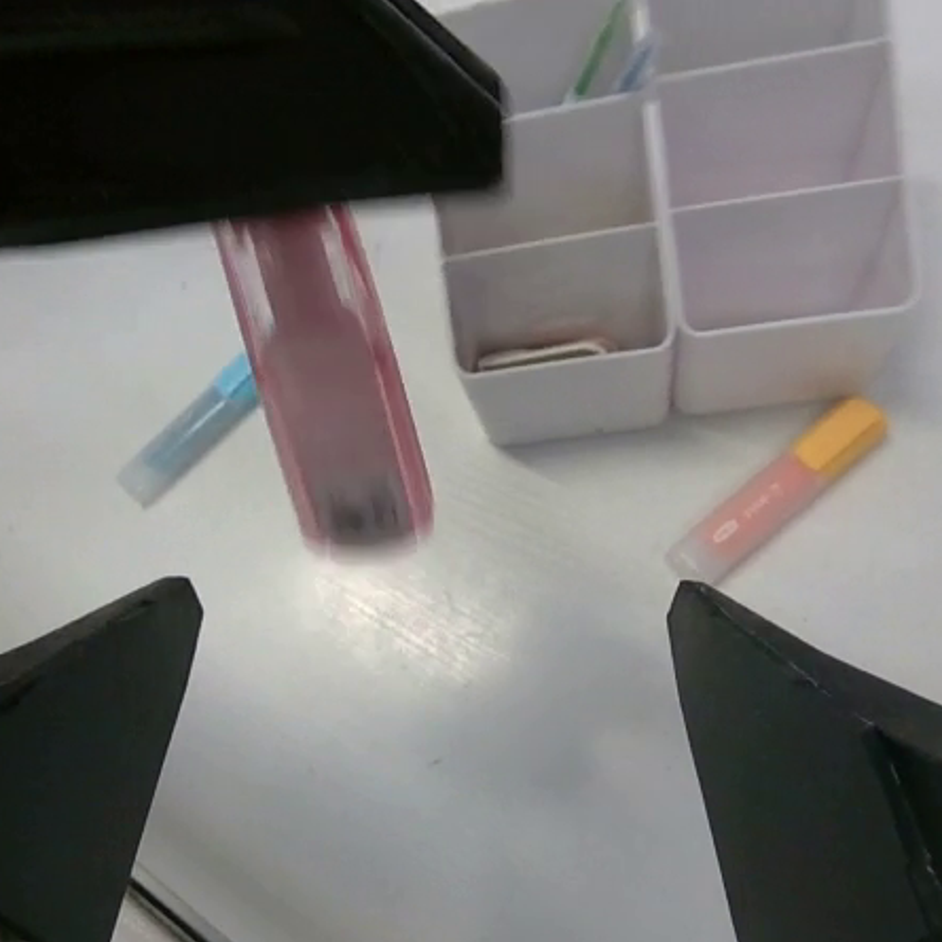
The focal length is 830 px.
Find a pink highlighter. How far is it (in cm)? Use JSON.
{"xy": [308, 310], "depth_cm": 14.3}
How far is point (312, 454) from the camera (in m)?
0.154
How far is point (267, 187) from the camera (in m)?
0.117
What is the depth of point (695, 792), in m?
0.336
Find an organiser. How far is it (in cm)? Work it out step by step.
Location: (708, 221)
Endpoints: (439, 228), (902, 177)
Span in pixels = sqrt((902 - 439)^2 + (228 - 177)^2) = 466 px
Real span ≈ 19.1 cm
Distance from the camera = focal length * real span / span in pixels = 830 * 19.1 / 466 = 34.0 cm
